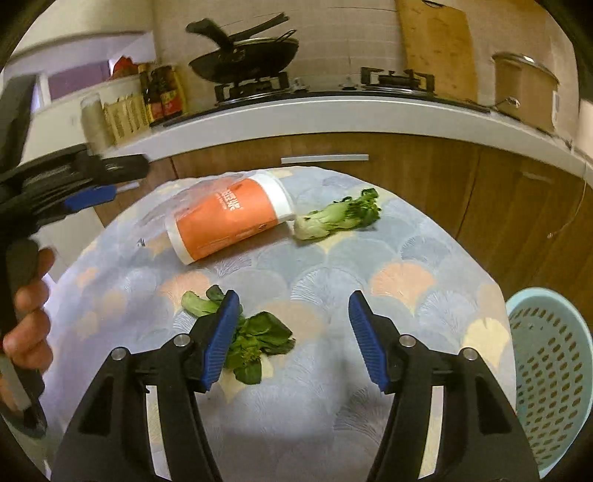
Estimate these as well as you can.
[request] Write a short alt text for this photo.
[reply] A gripper faces a kitchen table holding leafy greens and an orange-and-white package.
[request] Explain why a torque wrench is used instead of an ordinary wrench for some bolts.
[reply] A torque wrench lets you tighten a bolt to a specified torque, which helps avoid leaving it too loose or overtightening it.
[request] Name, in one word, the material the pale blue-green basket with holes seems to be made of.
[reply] Plastic
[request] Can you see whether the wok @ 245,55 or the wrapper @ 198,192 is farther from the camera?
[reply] wok
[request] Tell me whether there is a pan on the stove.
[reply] Yes, there is.
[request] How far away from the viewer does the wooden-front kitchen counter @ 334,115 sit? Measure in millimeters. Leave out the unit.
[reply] 302
